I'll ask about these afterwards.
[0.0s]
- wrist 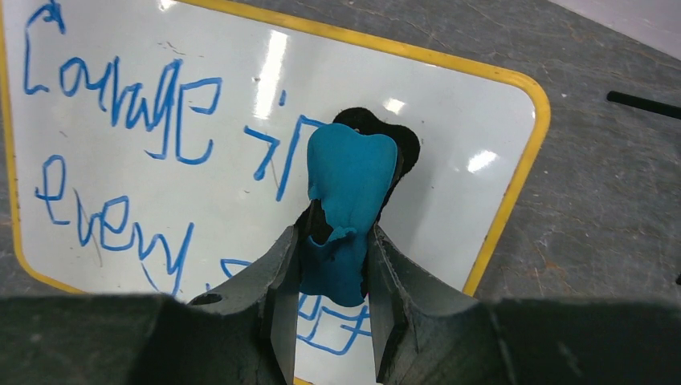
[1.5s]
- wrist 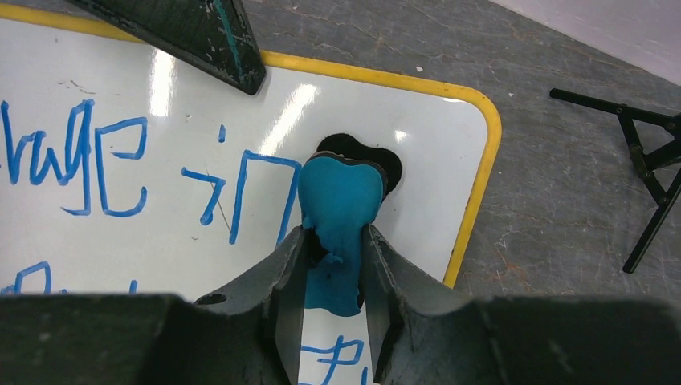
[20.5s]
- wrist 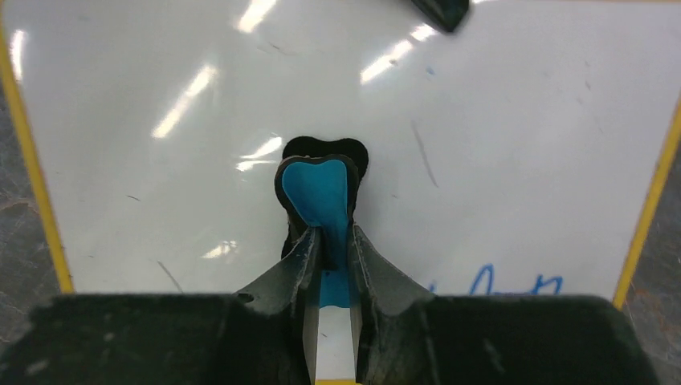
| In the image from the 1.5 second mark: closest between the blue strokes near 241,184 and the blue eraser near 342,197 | blue eraser |
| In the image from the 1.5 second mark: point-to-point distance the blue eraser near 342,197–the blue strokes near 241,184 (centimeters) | 5.5 |
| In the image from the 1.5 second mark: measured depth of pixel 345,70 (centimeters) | 15.5 |
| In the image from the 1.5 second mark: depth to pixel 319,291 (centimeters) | 14.1 |
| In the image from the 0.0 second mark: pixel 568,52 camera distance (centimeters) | 37.4 |
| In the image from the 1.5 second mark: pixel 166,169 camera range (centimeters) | 15.8 |
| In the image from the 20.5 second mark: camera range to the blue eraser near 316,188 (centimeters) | 13.9 |
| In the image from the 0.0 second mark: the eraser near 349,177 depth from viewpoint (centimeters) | 12.7 |
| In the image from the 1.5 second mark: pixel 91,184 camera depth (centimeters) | 15.6 |
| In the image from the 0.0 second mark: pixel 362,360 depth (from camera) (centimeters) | 20.8 |
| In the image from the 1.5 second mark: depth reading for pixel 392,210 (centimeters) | 16.8 |
